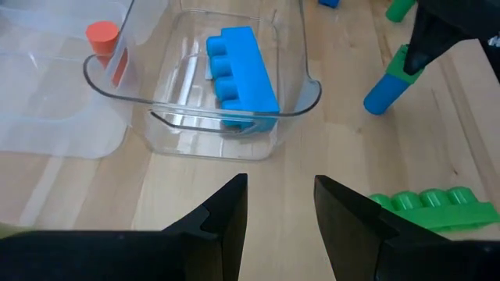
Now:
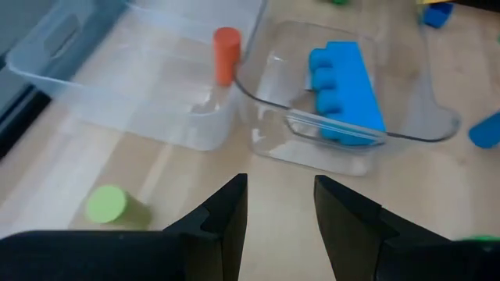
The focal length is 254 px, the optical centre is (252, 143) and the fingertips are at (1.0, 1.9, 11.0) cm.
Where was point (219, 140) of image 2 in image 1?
[115, 144]
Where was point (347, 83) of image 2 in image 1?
[241, 68]
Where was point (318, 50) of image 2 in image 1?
[213, 38]
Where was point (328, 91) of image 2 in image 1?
[224, 79]
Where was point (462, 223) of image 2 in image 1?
[360, 187]
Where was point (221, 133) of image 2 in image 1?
[116, 135]
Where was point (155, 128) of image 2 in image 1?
[30, 141]
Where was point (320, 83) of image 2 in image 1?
[216, 71]
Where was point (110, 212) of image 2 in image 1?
out of view
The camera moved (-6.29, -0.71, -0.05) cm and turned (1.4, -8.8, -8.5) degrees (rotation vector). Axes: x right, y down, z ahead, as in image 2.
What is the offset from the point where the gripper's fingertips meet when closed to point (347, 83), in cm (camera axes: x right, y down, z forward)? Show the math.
In image 1: (241, 68)
Lens distortion: small
Without the rotation = (241, 68) rotated by (-1.4, 8.8, 8.5) degrees = (291, 76)
Parallax in x = 291 − 347 = -56 px
Pixels from centre = 291 − 252 = 39 px
Depth = (focal length × move right − pixels from centre × move ahead) / parallax = (254 × (-6.29) − 39 × (-0.05)) / (-56) = (-1597.66 − (-1.95)) / (-56) = -1595.71 / (-56) = 28.5 cm
Right of the camera = (x − centre x) × depth / focal length = (347 − 252) × 28.5 / 254 = 10.7 cm
Down from the camera = (y − centre y) × depth / focal length = (83 − 143) × 28.5 / 254 = -6.7 cm
From the fingertips = (right, down, depth) − fingertips = (10.7, -6.7, 28.5) − (1.0, 1.9, 11.0) = (9.7, -8.6, 17.5) cm
Is that point where the fingertips would close? no
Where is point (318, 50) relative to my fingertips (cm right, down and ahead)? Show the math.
In image 1: (213, 38)
Lens distortion: small
Without the rotation = (213, 38) rotated by (-1.4, 8.8, 8.5) degrees = (268, 44)
Parallax in x = 268 − 318 = -50 px
Pixels from centre = 268 − 252 = 16 px
Depth = (focal length × move right − pixels from centre × move ahead) / parallax = (254 × (-6.29) − 16 × (-0.05)) / (-50) = (-1597.66 − (-0.8)) / (-50) = -1596.86 / (-50) = 31.9 cm
Right of the camera = (x − centre x) × depth / focal length = (318 − 252) × 31.9 / 254 = 8.3 cm
Down from the camera = (y − centre y) × depth / focal length = (50 − 143) × 31.9 / 254 = -11.7 cm
From the fingertips = (right, down, depth) − fingertips = (8.3, -11.7, 31.9) − (1.0, 1.9, 11.0) = (7.3, -13.6, 20.9) cm
Is that point where the fingertips would close? no
